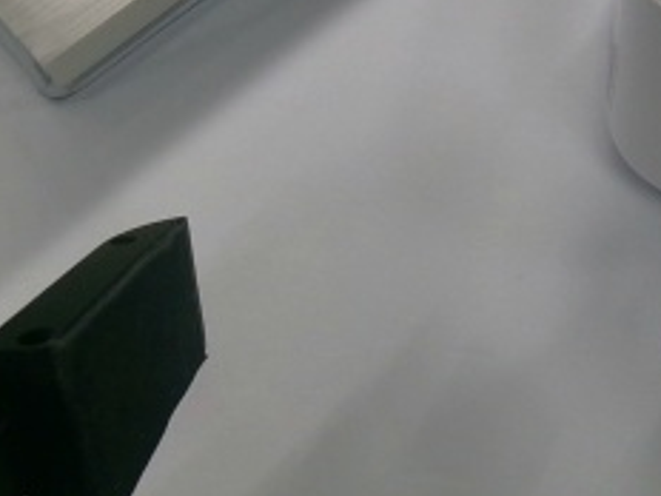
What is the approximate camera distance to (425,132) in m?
0.168

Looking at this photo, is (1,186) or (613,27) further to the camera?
(1,186)

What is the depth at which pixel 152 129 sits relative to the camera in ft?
0.640

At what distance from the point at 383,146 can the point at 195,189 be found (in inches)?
2.13

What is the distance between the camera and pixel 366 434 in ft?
0.436

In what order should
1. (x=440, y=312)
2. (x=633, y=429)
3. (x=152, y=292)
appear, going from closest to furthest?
(x=152, y=292) < (x=633, y=429) < (x=440, y=312)

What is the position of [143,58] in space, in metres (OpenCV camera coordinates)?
(-0.060, -0.062, 0.212)

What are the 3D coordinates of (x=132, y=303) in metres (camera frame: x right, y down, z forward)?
(-0.026, 0.007, 0.085)

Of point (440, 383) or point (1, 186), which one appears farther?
point (1, 186)

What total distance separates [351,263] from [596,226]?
60 mm

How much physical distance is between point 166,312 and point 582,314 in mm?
89

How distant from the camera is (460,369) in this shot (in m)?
0.134

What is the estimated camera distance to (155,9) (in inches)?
8.17

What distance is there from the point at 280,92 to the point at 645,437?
135 mm

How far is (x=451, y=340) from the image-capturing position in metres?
0.138

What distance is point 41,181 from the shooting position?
19.7cm

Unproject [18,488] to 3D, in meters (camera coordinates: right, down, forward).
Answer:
(-0.036, 0.028, 0.075)

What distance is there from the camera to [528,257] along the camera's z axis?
142mm

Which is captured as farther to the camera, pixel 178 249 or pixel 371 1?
pixel 371 1

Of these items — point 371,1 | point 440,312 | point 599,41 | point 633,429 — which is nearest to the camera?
point 633,429

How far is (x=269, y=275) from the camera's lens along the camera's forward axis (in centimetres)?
15.9

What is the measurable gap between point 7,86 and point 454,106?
0.153m

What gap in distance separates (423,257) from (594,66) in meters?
0.073
